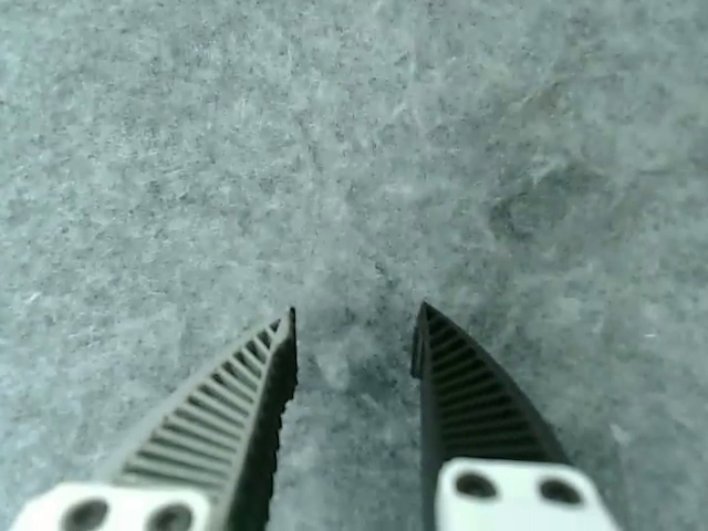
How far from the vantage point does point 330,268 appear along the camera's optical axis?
14.7cm

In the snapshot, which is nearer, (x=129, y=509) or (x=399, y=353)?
(x=129, y=509)

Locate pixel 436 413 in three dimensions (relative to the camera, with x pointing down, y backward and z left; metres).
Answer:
(0.028, -0.096, -0.016)

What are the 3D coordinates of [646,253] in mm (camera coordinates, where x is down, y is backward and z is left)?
(-5, -148, -87)

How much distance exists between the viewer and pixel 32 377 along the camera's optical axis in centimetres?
14.3

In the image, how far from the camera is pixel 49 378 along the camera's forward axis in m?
0.143

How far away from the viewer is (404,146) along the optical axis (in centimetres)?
15.5

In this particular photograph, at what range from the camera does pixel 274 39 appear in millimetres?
163

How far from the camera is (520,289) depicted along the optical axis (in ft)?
0.477

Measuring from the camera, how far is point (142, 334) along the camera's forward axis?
14.4 centimetres

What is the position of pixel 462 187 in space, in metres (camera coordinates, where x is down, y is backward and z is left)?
(-0.025, -0.152, -0.034)

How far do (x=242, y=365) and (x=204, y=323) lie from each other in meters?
0.043

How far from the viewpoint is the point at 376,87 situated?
15.9cm

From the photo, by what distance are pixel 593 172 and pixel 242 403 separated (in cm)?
12.4

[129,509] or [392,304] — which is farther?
[392,304]

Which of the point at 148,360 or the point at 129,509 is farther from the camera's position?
the point at 148,360

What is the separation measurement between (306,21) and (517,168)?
83 mm

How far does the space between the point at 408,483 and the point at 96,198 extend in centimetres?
12.4

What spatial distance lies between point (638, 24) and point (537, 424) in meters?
0.144

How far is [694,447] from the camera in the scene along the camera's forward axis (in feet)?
0.448

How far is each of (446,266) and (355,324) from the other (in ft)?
0.105
